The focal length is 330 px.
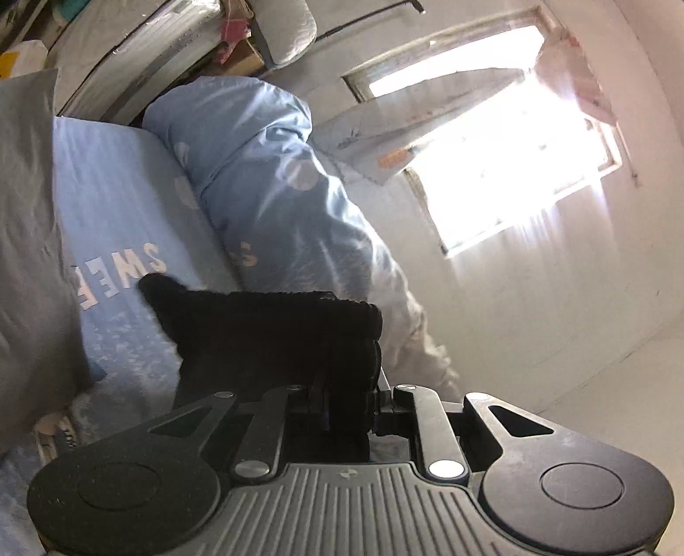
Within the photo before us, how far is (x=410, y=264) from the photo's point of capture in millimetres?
1411

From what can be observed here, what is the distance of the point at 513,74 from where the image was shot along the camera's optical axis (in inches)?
42.15

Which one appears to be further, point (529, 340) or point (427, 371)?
point (529, 340)

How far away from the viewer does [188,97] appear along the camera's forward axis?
63.6cm

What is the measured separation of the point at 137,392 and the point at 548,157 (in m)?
1.688

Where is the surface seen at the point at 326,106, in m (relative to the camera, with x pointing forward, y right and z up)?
(1.249, -0.069, 0.718)

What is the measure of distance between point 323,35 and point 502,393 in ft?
6.267

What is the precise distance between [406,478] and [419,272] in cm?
140.0

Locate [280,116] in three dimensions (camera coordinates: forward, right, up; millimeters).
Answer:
(739, -153, 402)

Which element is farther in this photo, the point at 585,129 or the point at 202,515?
the point at 585,129

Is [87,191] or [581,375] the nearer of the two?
[87,191]

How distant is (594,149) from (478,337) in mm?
1148

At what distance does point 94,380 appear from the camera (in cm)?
29.6

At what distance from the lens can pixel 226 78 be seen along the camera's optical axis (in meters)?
0.700

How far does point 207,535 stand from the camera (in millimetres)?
38

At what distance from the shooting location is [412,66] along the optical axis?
119.8 centimetres

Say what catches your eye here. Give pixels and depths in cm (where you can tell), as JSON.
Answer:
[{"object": "rolled blue-and-white duvet", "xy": [287, 202], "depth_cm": 68.9}, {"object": "bright window", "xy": [506, 140]}, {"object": "grey pillow", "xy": [19, 241]}, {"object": "ribbed elastic waistband", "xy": [269, 329]}, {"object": "light blue sheet", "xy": [120, 224], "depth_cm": 45.2}]

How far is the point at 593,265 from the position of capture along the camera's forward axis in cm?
128.9
